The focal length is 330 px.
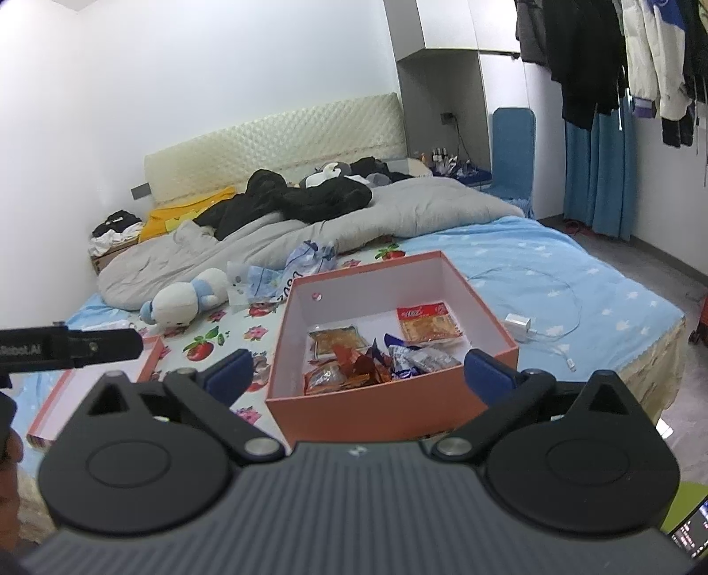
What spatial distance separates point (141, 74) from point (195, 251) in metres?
1.719

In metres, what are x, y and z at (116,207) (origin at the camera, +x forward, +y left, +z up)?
(1.956, 1.844, 0.515)

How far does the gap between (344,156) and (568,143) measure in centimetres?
164.7

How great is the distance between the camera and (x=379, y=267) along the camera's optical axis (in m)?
0.640

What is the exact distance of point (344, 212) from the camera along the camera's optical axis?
109.3cm

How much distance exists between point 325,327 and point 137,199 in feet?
7.033

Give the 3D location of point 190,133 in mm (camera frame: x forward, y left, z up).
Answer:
(1890, 1155, 974)

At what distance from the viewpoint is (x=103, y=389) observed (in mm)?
63

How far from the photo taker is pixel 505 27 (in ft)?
4.795

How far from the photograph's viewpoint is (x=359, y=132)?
6.695 ft

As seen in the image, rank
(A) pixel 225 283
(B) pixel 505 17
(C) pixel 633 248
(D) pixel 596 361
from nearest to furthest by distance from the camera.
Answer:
(D) pixel 596 361, (A) pixel 225 283, (B) pixel 505 17, (C) pixel 633 248

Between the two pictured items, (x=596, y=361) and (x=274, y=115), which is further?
(x=274, y=115)

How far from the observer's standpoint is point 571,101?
3.407 feet

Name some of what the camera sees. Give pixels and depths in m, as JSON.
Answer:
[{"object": "white charger", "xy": [517, 325], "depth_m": 0.505}]

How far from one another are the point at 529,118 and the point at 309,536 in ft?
6.217

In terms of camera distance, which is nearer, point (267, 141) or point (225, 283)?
point (225, 283)

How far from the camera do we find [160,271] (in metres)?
1.049

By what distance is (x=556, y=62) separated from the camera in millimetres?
921
